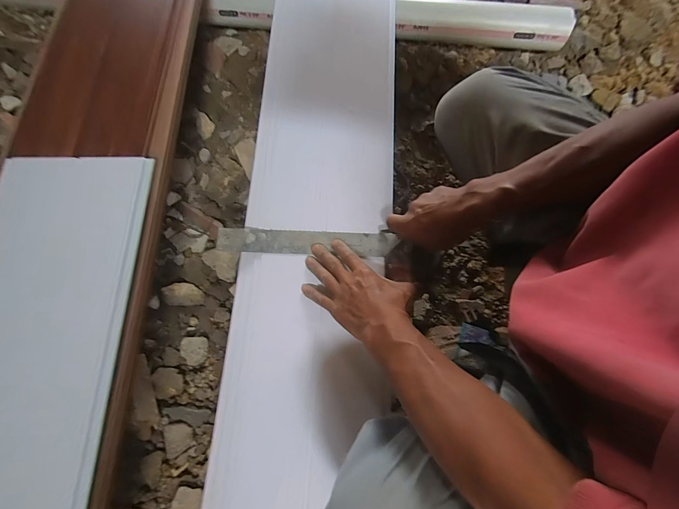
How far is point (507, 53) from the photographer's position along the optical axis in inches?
29.24

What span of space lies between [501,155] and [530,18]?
45.4 cm

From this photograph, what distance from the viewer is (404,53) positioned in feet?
2.434

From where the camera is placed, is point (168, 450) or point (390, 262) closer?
point (390, 262)

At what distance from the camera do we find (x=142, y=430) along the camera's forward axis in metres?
0.542

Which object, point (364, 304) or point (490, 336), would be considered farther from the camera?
point (490, 336)

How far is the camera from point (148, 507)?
1.783ft

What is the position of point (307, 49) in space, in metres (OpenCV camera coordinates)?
(-0.068, -0.437, 0.706)

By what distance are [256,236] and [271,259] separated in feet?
0.148

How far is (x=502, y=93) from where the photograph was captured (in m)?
0.427

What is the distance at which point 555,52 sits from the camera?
73.0 centimetres

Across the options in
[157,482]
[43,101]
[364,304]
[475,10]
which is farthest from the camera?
[475,10]

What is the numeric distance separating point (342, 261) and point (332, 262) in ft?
0.048

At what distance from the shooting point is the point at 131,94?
579 millimetres

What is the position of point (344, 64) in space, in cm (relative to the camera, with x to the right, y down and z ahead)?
(1.0, -40.6, 70.9)

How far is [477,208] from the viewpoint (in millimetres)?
381

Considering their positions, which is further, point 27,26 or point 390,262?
point 27,26

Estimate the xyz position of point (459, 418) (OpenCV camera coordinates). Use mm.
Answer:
(89, 121, 245)

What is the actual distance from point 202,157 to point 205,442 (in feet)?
1.775

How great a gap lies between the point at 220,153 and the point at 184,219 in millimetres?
161

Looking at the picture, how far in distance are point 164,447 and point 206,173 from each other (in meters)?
0.504

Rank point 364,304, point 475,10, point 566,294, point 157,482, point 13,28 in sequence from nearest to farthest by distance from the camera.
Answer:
point 566,294, point 364,304, point 157,482, point 475,10, point 13,28

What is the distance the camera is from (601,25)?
2.386 feet
